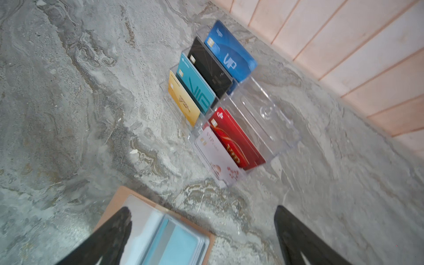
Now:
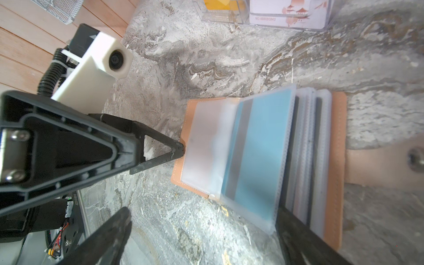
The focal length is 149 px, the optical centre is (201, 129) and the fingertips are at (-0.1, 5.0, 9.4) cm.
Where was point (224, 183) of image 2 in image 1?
out of view
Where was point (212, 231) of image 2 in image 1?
out of view
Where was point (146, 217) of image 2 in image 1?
out of view
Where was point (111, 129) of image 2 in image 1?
out of view
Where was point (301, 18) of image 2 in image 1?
[216, 175]
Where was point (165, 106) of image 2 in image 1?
[88, 162]
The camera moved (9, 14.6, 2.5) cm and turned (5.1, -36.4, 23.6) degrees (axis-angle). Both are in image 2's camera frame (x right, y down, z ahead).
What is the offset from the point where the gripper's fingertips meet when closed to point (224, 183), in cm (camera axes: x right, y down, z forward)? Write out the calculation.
In image 1: out of view, so can't triangulate
Depth by eye ≈ 13.7 cm
Right of the camera ≈ 2.1 cm
Down from the camera ≈ 4.7 cm
From the fingertips = (right, down, depth) - fingertips = (2.1, 4.7, 13.7) - (-0.1, 5.0, 9.4) = (2.2, -0.3, 4.3) cm
Would closing now pinch that exact spot? no
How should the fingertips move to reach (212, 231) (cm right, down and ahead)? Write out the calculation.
In image 1: out of view, so can't triangulate
Depth by eye ≈ 14.8 cm
Right of the camera ≈ 1.1 cm
Down from the camera ≈ 9.6 cm
From the fingertips = (right, down, depth) - fingertips = (1.1, 9.6, 14.8) - (-0.1, 5.0, 9.4) = (1.2, 4.6, 5.4) cm
Would closing now pinch that exact spot? no
